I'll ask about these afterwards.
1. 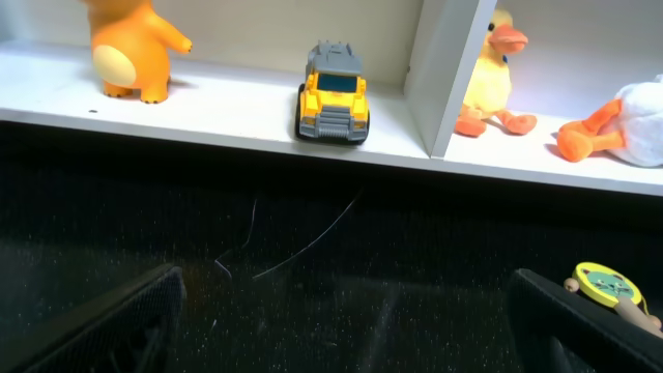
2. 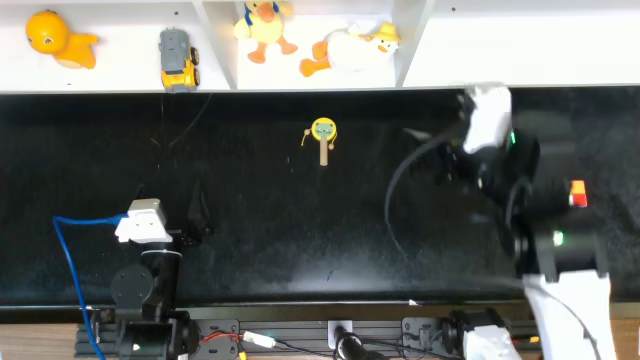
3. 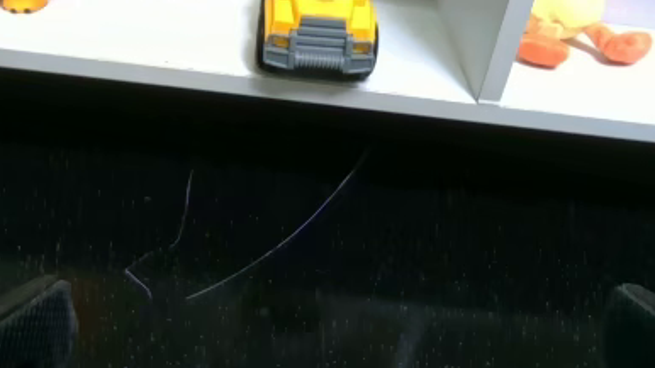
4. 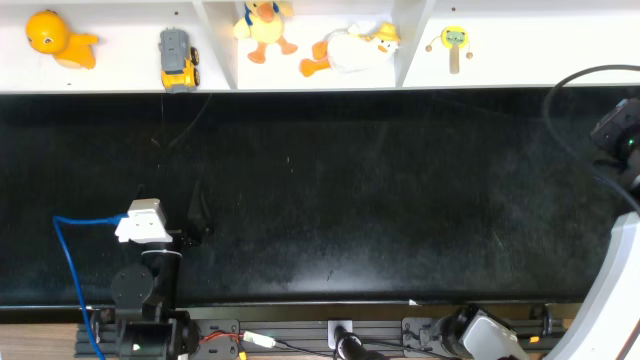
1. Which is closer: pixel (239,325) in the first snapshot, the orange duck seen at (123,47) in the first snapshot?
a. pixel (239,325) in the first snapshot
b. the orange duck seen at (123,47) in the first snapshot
a.
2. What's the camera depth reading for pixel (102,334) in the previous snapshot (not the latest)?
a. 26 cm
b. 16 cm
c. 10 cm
a.
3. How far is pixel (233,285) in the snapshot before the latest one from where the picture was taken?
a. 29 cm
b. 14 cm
a.
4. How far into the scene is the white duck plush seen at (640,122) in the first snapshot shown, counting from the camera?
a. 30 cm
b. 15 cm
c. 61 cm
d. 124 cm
a.
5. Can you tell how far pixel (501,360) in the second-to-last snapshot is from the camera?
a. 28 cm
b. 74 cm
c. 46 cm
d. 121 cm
a.
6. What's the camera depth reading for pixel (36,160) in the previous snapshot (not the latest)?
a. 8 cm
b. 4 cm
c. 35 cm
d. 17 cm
c.
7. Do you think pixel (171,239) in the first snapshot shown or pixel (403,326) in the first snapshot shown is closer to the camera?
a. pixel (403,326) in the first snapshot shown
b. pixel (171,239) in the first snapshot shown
a.
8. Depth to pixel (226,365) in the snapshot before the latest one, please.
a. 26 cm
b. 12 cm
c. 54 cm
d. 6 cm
a.
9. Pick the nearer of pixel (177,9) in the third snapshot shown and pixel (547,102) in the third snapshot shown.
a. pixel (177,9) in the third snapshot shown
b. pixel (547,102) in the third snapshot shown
b.
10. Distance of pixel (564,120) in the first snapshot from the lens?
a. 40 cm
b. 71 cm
a.
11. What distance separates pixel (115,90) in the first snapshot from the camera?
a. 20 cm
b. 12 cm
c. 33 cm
c.
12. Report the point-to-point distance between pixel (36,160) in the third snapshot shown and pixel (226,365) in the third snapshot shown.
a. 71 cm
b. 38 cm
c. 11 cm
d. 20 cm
d.
